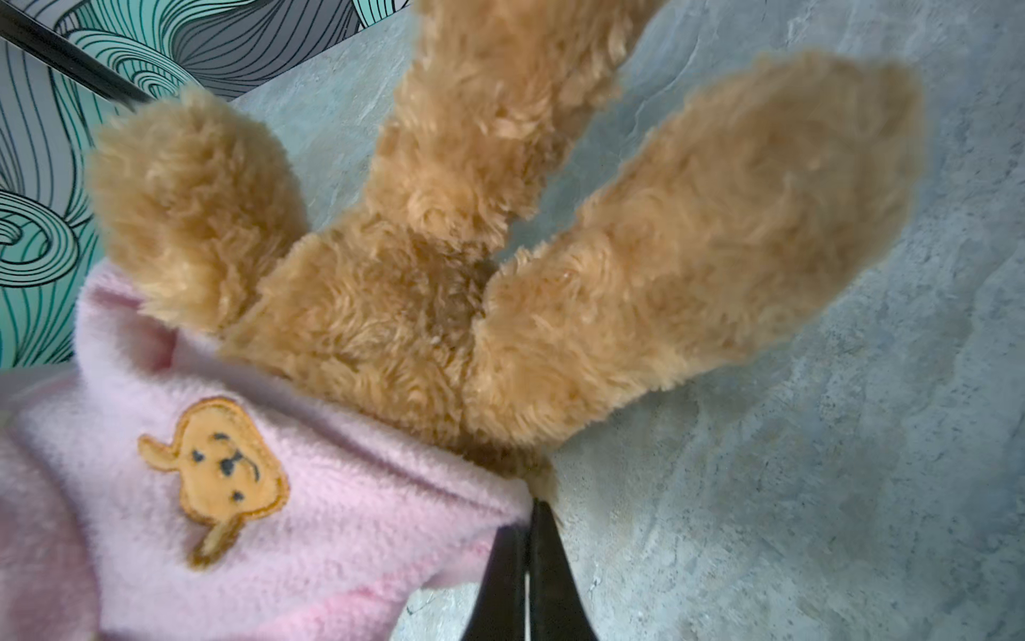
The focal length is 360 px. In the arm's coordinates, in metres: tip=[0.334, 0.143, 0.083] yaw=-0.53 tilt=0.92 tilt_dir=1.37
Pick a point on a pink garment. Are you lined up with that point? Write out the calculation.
Pink garment: pixel (386, 524)
Going straight down, the gripper lands at: (523, 521)
Error right in the image ≈ -0.024 m
Error up in the image ≈ 0.001 m
Image right, in the arm's axes = (cos(yaw), sin(yaw)) = (cos(-0.53), sin(-0.53)) = (0.863, -0.506)
Image up, in the arm's axes = (-sin(yaw), cos(yaw)) = (0.506, 0.863)
Move = error right × image right + error up × image up = -0.024 × (0.863, -0.506) + 0.001 × (0.506, 0.863) = (-0.020, 0.013) m
Goal = tip + move = (0.334, 0.143) + (-0.020, 0.013) = (0.314, 0.156) m
Distance to move = √((-0.020)² + 0.013²) = 0.024 m
Lined up (within 0.02 m)? 0.024 ≥ 0.02, so no
